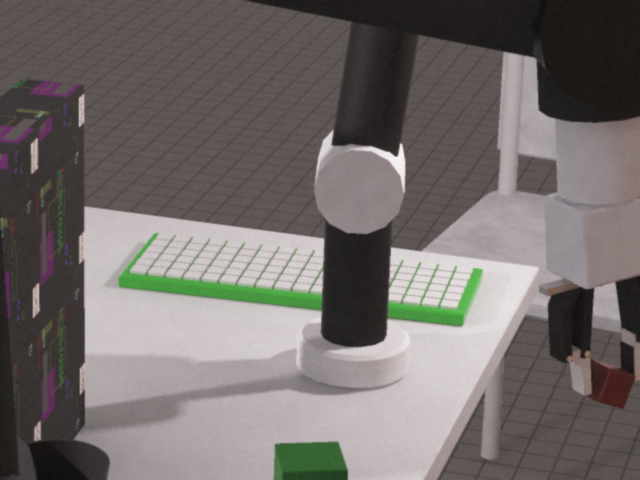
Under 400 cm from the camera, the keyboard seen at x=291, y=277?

yes

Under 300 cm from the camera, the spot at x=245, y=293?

yes

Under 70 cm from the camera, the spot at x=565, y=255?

no

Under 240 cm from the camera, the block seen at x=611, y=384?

yes

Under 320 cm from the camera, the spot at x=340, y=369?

yes

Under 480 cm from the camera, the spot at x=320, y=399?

yes

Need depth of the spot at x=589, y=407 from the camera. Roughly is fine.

402 cm.

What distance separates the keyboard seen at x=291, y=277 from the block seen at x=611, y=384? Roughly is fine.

About 76 cm.

